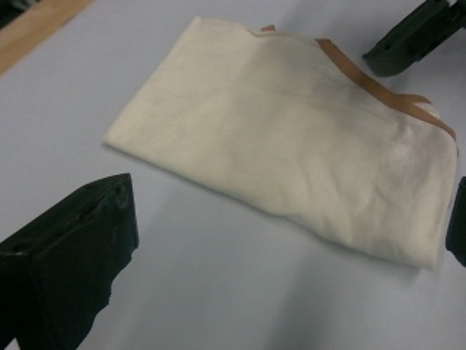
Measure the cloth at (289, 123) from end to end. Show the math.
Actual size ≈ 22.5 cm
Edge pixels: (158, 66), (450, 193)
Apparent size = sqrt((450 - 158)^2 + (193 - 66)^2) = 318 px
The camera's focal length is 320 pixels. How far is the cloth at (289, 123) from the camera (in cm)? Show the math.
Depth = focal length * actual size / apparent size = 320 * 22.5 / 318 = 22.6 cm
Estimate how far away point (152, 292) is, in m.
0.18
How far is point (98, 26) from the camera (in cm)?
30.4
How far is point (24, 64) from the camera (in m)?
0.28
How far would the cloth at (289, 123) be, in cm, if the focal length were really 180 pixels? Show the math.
Depth = focal length * actual size / apparent size = 180 * 22.5 / 318 = 12.7 cm
